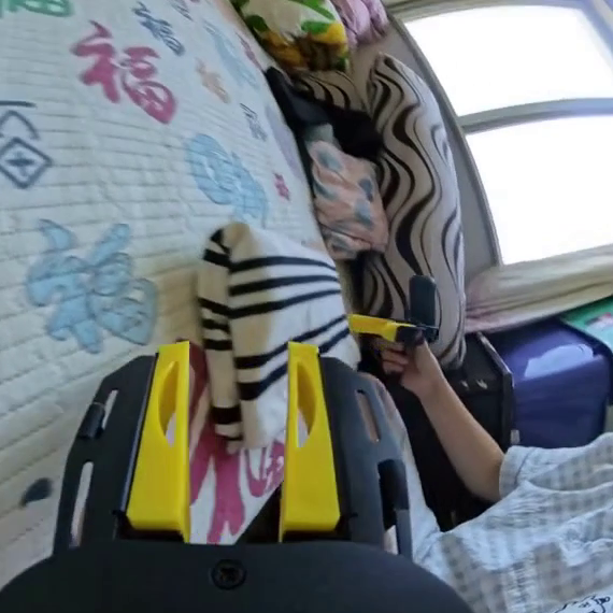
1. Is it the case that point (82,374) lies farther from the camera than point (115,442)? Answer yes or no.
yes
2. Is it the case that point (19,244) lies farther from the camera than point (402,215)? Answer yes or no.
no
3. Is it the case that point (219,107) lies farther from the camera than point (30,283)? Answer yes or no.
yes
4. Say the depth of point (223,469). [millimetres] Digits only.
210
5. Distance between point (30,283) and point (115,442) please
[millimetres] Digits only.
107
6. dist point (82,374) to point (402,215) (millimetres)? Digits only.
777
